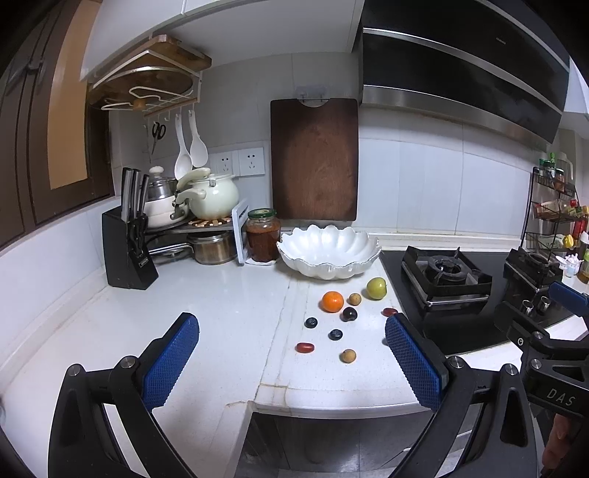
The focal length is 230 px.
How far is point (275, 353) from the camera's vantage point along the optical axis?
0.35m

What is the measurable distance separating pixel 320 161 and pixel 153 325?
62.9cm

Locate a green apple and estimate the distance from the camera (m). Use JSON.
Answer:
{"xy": [376, 288], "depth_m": 0.457}

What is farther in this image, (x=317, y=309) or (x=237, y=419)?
(x=317, y=309)

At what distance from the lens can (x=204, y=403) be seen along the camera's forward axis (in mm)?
254

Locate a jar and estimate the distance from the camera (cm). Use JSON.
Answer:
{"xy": [262, 235], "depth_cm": 62.7}

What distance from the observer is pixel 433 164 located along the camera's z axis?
616mm

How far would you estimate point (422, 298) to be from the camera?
0.45m

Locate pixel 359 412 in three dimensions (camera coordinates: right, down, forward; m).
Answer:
(0.094, 0.227, 0.246)

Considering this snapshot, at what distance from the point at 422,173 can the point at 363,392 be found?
0.68 meters

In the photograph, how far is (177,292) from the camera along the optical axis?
1.734 ft

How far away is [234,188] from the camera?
659 mm

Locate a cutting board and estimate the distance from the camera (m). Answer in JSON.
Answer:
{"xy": [315, 158], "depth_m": 0.648}

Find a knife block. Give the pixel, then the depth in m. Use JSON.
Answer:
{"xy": [127, 254], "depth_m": 0.484}

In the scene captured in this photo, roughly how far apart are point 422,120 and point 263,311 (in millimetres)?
745

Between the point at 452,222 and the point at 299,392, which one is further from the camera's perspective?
the point at 452,222

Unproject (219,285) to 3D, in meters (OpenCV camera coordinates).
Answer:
(-0.188, 0.091, 0.561)

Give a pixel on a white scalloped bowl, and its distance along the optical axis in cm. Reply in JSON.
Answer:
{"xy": [328, 254], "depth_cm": 69.1}

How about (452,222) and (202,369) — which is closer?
(202,369)

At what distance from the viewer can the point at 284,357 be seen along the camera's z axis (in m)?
0.35

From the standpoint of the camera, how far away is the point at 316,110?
587 mm

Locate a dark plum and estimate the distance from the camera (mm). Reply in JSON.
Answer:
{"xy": [349, 314], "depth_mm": 411}

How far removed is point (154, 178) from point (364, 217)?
0.71 meters
